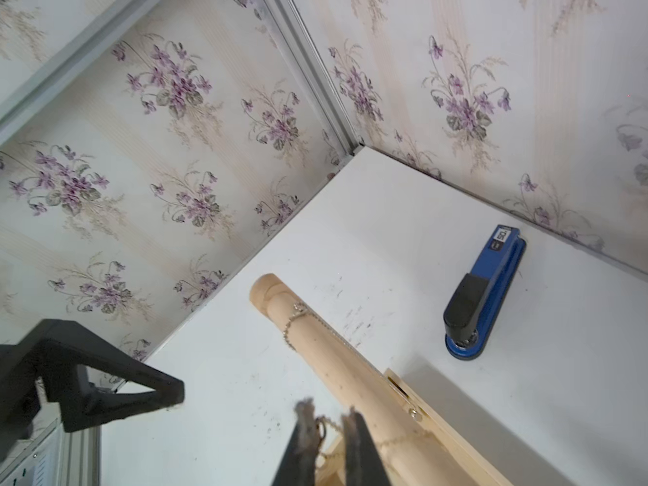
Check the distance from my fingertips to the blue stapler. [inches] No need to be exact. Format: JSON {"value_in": 11}
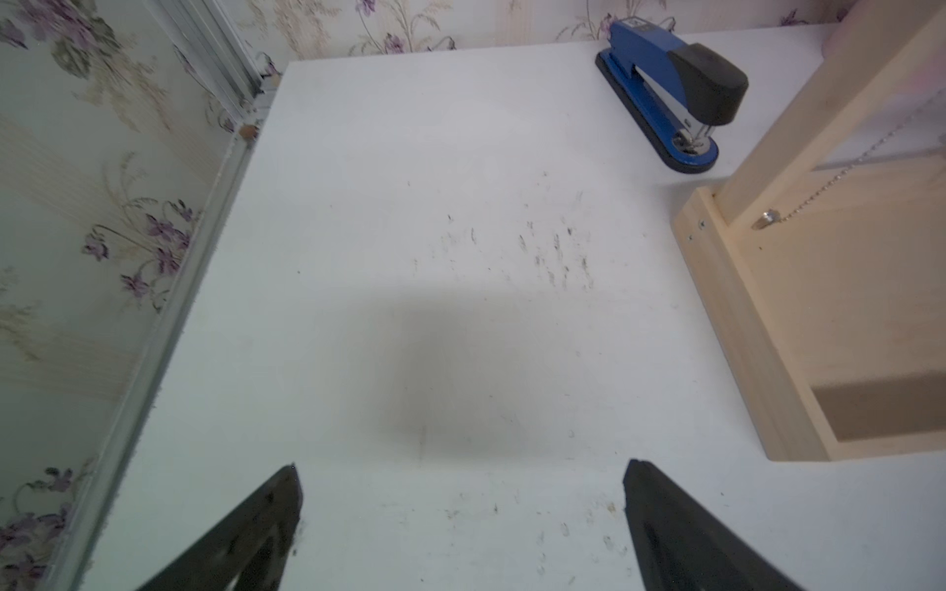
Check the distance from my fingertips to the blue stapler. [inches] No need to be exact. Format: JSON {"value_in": 11}
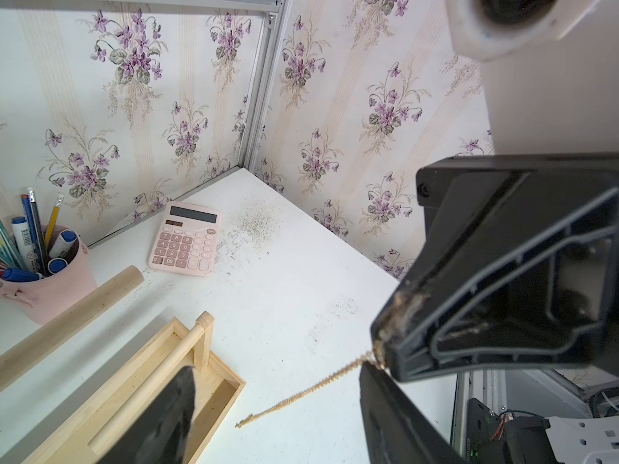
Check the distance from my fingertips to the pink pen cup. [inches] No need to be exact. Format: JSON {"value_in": 16}
